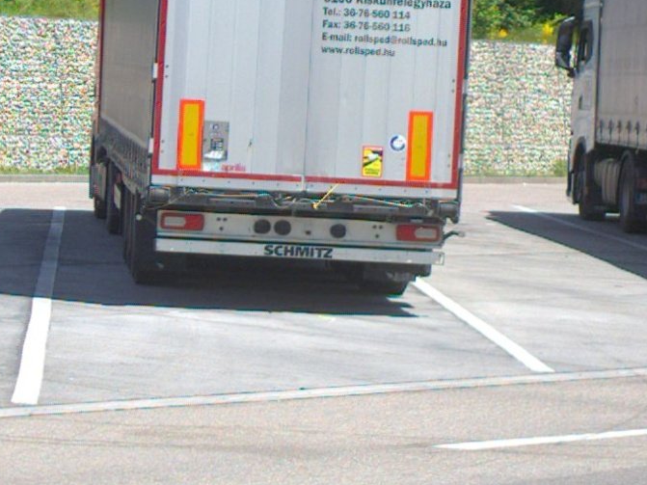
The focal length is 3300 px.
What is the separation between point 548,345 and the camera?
2465 centimetres

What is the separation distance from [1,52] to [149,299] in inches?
1084

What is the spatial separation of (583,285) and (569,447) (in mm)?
14912

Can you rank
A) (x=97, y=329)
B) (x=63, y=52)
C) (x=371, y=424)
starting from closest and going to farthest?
(x=371, y=424)
(x=97, y=329)
(x=63, y=52)

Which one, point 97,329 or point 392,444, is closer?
point 392,444

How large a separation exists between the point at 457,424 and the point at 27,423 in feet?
7.62

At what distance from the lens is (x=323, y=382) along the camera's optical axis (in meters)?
21.1

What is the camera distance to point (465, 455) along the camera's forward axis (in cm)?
1612

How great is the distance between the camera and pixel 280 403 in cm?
1954

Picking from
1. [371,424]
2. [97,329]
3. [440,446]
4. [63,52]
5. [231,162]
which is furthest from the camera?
[63,52]

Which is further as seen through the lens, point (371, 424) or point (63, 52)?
point (63, 52)

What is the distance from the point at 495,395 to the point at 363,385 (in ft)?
3.28

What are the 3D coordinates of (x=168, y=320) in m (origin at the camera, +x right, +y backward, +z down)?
(-1.20, -25.59, 0.60)

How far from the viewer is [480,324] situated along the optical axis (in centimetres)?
2640

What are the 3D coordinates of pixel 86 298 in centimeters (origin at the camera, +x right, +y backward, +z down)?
(-195, -2708, 46)

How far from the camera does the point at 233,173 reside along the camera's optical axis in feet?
87.6

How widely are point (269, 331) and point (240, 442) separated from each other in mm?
8327

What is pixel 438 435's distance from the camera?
17.3 metres

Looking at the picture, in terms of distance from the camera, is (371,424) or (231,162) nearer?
(371,424)

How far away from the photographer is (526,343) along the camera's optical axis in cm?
2485

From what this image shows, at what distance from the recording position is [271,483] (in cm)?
1454

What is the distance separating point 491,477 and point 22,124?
40143 millimetres

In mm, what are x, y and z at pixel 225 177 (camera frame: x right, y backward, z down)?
(-793, -26712, -522)
